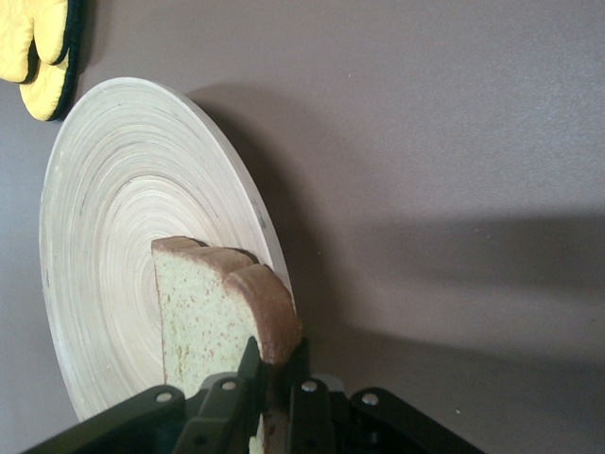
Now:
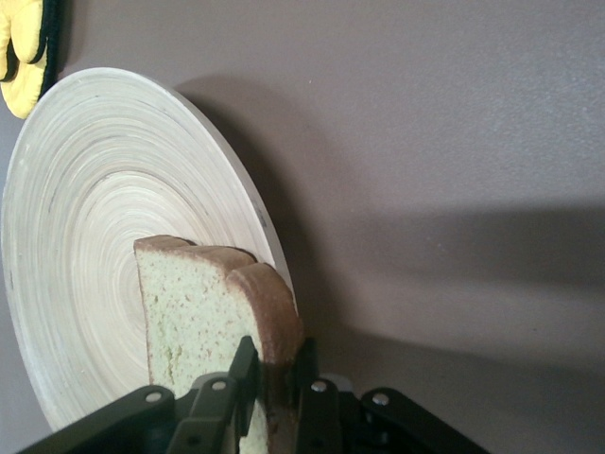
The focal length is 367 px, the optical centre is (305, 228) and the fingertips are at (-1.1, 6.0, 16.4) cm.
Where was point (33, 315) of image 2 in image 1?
[66, 312]
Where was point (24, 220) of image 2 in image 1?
[58, 223]
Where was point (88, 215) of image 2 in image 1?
[114, 217]
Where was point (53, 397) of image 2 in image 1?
[81, 390]
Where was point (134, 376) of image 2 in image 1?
[152, 373]
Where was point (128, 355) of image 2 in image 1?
[147, 352]
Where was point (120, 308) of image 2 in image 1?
[141, 307]
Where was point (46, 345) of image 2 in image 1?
[77, 341]
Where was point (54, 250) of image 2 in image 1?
[84, 251]
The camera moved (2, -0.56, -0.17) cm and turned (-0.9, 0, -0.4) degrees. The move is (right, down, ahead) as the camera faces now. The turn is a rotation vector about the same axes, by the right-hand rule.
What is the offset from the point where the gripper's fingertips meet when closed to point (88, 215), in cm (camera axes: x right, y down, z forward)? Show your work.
Match in image 1: (114, 217)
Lens distortion: small
Without the rotation = (114, 217) rotated by (0.9, 0, 0.4) degrees = (114, 210)
Disparity in x = 114 - 88 = 26 px
Pixels from centre = 114 - 305 = -191 px
Depth = (focal length × move right - pixels from centre × move ahead) / disparity = (367 × 2 - (-191) × (-0.17)) / 26 = (734 - 32.47) / 26 = 701.53 / 26 = 27.0 cm
Right of the camera = (x - centre x) × depth / focal length = (88 - 305) × 27.0 / 367 = -16.0 cm
Down from the camera = (y - centre y) × depth / focal length = (215 - 228) × 27.0 / 367 = -1.0 cm
From the fingertips = (right, down, depth) - fingertips = (-16.0, -1.0, 27.0) - (-1.1, 6.0, 16.4) = (-14.9, -7.0, 10.6) cm
Would closing now pinch that exact spot? no
